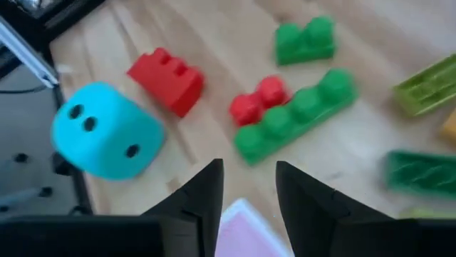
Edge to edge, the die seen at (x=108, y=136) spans 105 mm.
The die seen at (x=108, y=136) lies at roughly 211 mm from the camera.
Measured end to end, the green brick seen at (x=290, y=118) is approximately 121 mm.
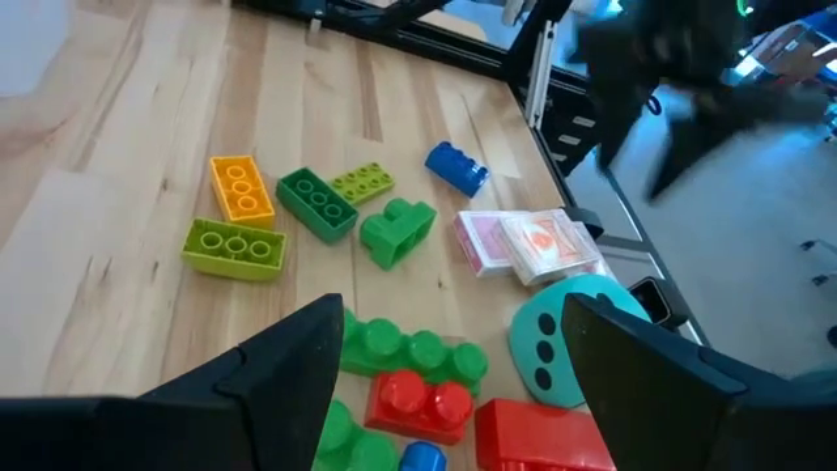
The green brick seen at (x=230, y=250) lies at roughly 288 mm from the camera.
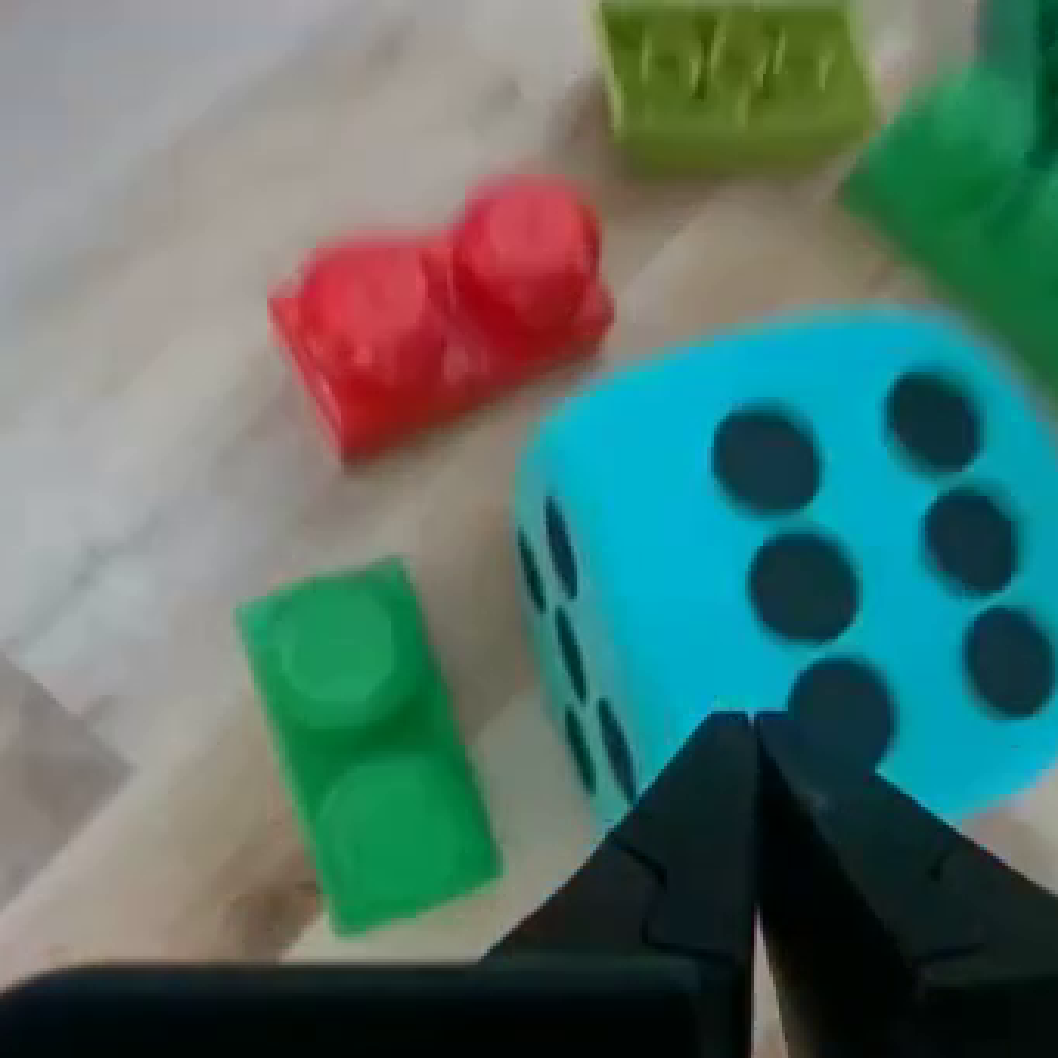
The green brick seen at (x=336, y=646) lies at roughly 166 mm from the camera.
